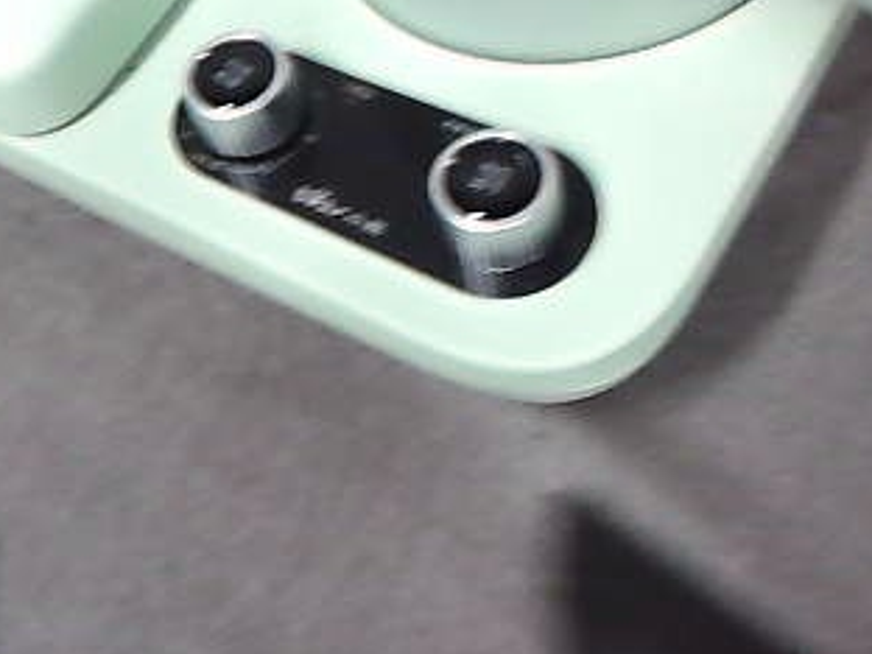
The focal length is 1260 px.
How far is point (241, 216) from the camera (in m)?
0.36
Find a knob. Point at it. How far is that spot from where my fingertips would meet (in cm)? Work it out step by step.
Where the fingertips would meet: at (264, 542), depth ≈ 12.3 cm
Knob: at (241, 90), depth ≈ 36.3 cm
Forward = object depth - fingertip depth = 36.3 - 12.3 = 24.0 cm
Right of the fingertips ≈ -0.5 cm
Down from the fingertips ≈ -7.3 cm
Distance = sqrt(forward^2 + right^2 + down^2) = sqrt(24.0^2 + (-0.5)^2 + (-7.3)^2) = 25.1 cm
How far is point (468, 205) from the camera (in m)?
0.32
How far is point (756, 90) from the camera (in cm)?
34.0
